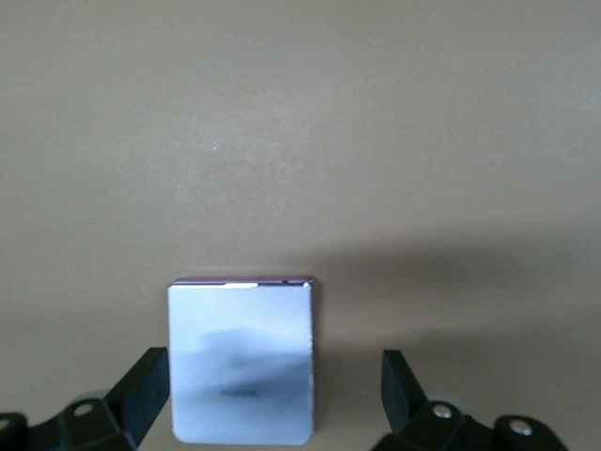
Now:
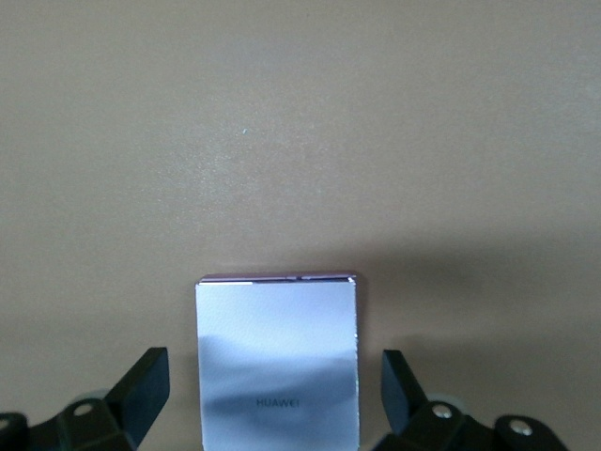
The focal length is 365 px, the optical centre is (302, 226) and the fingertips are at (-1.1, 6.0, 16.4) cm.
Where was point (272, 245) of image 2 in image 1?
[240, 252]
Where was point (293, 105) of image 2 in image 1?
[259, 125]
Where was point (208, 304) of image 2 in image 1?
[178, 305]
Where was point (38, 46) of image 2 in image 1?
[27, 64]
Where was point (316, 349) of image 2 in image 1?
[275, 346]
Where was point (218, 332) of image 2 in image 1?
[187, 329]
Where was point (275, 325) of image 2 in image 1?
[238, 324]
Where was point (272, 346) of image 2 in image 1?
[236, 342]
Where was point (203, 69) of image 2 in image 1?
[178, 90]
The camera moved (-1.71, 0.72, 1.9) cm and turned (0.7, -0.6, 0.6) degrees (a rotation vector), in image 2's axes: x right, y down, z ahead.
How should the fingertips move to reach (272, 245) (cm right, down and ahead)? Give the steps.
Match in image 1: (240, 252)
Lens distortion: small
Corrected for the turn = (240, 252) rotated by (-0.7, 0.6, -0.6) degrees = (244, 257)
Shift in x = 244 − 272 = -28 px
Pixels from centre = 244 − 302 = -58 px
Depth = (focal length × move right − pixels from centre × move ahead) / shift = (365 × (-1.71) − (-58) × 1.9) / (-28) = (-624.15 − (-110.2)) / (-28) = -513.95 / (-28) = 18.4 cm
Right of the camera = (x − centre x) × depth / focal length = (272 − 302) × 18.4 / 365 = -1.5 cm
Down from the camera = (y − centre y) × depth / focal length = (245 − 226) × 18.4 / 365 = 1.0 cm
From the fingertips = (right, down, depth) − fingertips = (-1.5, 1.0, 18.4) − (-1.1, 6.0, 16.4) = (-0.4, -5.0, 2.0) cm
If I closed now, would that point be between the fingertips? no
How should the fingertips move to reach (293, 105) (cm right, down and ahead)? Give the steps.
Match in image 1: (259, 125)
Lens distortion: small
Corrected for the turn = (259, 125) rotated by (-0.7, 0.6, -0.6) degrees = (262, 130)
Shift in x = 262 − 293 = -31 px
Pixels from centre = 262 − 302 = -40 px
Depth = (focal length × move right − pixels from centre × move ahead) / shift = (365 × (-1.71) − (-40) × 1.9) / (-31) = (-624.15 − (-76)) / (-31) = -548.15 / (-31) = 17.7 cm
Right of the camera = (x − centre x) × depth / focal length = (293 − 302) × 17.7 / 365 = -0.4 cm
Down from the camera = (y − centre y) × depth / focal length = (105 − 226) × 17.7 / 365 = -5.9 cm
From the fingertips = (right, down, depth) − fingertips = (-0.4, -5.9, 17.7) − (-1.1, 6.0, 16.4) = (0.7, -11.9, 1.3) cm
If I closed now, would that point be between the fingertips? no
